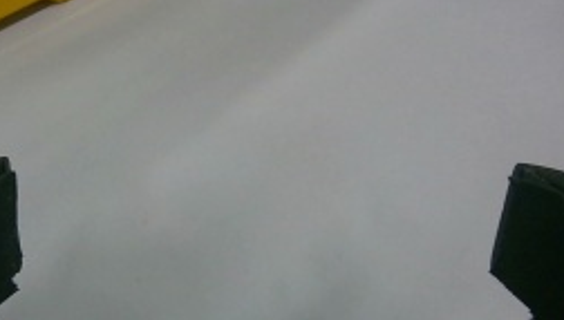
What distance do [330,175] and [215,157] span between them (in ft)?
0.17

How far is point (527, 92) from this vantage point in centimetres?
27.8

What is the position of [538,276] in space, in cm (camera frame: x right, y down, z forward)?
(4.1, 1.9, 8.6)

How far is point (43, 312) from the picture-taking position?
163 millimetres

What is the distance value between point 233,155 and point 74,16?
0.430 ft

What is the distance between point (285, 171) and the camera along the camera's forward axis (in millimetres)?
220

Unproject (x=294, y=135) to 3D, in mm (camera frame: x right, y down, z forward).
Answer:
(5, -12, 234)

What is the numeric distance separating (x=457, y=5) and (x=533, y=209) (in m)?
0.27

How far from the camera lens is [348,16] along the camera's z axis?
29.7cm

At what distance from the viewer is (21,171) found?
0.20 metres

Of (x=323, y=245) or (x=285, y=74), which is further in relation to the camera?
(x=285, y=74)

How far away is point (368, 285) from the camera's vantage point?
0.636ft

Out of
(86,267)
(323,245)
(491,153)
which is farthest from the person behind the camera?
(491,153)

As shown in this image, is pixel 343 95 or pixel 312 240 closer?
pixel 312 240

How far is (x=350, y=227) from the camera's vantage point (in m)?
0.21

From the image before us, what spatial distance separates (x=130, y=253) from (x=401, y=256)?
0.11 metres

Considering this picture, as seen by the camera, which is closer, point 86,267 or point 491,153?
point 86,267

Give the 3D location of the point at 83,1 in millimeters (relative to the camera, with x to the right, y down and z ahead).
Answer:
(-116, -94, 272)

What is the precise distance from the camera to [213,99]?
24.0cm

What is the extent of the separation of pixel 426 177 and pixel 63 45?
0.638 ft

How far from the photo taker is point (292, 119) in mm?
240

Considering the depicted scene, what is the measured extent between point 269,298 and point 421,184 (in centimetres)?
9.0

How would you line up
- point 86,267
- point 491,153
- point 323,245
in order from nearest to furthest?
point 86,267, point 323,245, point 491,153
